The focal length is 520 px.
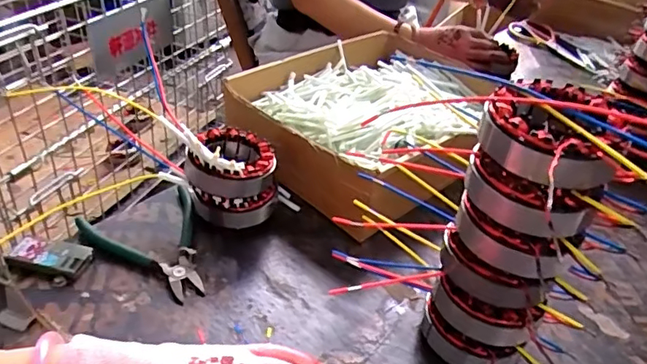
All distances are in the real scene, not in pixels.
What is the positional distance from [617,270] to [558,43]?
24.39 inches

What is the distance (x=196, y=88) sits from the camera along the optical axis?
1.42 metres

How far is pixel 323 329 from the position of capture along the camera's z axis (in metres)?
0.46

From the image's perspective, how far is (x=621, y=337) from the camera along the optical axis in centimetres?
49.0

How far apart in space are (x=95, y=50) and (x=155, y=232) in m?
0.64

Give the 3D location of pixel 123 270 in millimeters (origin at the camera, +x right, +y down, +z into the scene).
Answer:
(-184, 82, 482)

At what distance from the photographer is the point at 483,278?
1.253 feet

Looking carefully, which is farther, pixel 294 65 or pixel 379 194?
pixel 294 65

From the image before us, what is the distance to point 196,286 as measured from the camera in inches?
18.66

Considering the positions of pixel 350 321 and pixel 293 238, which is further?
pixel 293 238

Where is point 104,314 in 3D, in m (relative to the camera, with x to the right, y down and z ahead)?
(-0.187, 0.113, 0.446)

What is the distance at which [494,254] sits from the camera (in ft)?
1.20

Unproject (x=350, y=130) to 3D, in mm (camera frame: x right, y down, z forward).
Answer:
(30, -56, 568)

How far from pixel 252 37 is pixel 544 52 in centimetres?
60.8

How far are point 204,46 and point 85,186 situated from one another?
0.47m

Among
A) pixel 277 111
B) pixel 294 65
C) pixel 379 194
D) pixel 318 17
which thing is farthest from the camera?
pixel 318 17

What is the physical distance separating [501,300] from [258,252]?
0.791ft

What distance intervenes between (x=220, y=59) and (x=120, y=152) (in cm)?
36.9

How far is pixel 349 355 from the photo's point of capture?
438 mm

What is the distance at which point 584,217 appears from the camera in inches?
13.12

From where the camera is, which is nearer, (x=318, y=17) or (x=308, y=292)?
(x=308, y=292)

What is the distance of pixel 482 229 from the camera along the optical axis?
14.34 inches

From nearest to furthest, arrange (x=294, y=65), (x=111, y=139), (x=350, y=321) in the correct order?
1. (x=350, y=321)
2. (x=294, y=65)
3. (x=111, y=139)
